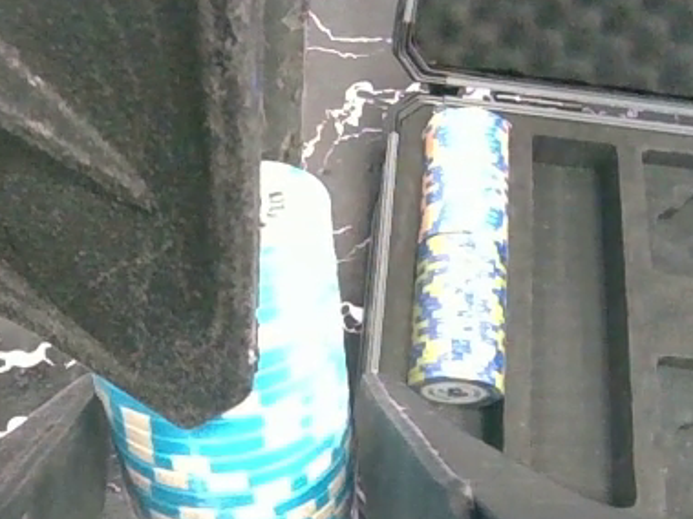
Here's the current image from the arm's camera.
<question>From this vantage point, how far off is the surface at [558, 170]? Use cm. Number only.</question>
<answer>41.5</answer>
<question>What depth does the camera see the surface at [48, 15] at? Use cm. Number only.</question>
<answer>6.7</answer>
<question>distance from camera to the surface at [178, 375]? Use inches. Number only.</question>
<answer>3.7</answer>
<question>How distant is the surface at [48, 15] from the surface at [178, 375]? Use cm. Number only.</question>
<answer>4.5</answer>
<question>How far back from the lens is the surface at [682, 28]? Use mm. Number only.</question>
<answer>412</answer>
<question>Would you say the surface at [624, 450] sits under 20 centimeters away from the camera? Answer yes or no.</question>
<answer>No</answer>
